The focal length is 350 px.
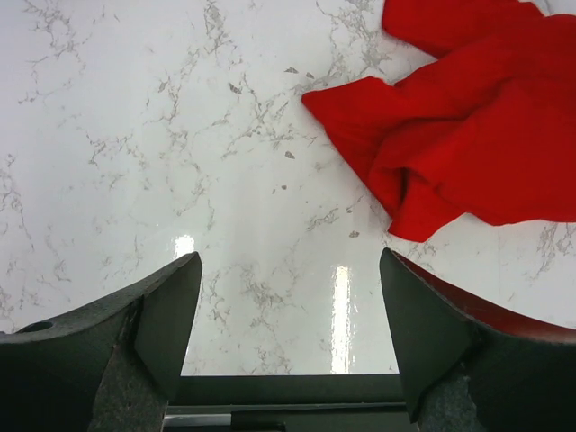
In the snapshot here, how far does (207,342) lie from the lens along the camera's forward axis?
33.1 centimetres

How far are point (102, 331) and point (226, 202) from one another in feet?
0.911

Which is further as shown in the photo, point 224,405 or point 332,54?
point 332,54

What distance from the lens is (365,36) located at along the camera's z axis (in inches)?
15.23

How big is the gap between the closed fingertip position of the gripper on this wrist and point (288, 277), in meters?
0.203

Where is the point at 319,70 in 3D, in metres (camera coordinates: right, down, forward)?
(0.028, -0.157, 0.374)

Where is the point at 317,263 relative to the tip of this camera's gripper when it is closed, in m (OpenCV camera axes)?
(0.026, 0.027, 0.204)

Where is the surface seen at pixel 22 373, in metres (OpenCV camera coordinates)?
(-0.040, 0.023, 0.052)

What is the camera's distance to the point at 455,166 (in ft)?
1.065

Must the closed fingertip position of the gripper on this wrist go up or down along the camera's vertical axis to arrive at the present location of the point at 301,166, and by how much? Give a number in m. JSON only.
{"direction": "up", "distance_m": 0.071}

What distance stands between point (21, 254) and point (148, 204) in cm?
11.8

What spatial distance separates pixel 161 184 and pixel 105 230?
67 millimetres

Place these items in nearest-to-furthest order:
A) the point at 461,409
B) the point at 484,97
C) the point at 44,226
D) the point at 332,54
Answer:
the point at 461,409 < the point at 44,226 < the point at 484,97 < the point at 332,54

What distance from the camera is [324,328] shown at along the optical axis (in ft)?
1.144

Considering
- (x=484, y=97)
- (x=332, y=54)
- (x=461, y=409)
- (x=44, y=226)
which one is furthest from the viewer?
(x=332, y=54)

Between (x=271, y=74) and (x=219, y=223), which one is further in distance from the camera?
(x=271, y=74)

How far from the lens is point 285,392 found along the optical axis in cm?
34.0

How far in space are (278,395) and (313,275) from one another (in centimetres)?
12.0

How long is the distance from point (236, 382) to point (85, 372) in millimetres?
297

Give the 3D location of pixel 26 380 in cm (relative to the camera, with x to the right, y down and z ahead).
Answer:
(-4.1, 2.5, 5.3)

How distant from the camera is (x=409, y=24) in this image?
391 millimetres

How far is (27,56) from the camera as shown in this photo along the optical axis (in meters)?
0.331

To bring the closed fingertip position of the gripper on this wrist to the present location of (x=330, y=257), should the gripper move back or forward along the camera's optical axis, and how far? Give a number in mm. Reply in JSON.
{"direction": "forward", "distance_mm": 207}

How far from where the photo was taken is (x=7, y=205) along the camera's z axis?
315mm

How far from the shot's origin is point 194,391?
12.91 inches

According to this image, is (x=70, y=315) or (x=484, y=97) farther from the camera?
(x=484, y=97)

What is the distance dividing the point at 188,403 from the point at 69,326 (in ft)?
0.985
